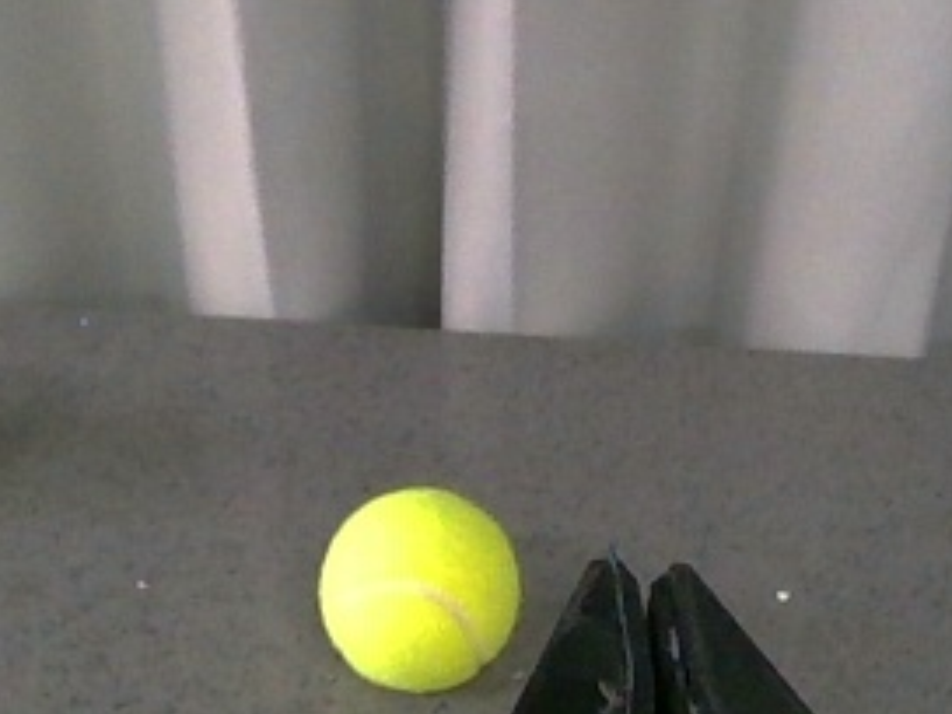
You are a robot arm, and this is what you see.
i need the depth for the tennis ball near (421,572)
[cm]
44.8

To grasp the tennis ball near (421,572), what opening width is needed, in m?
0.066

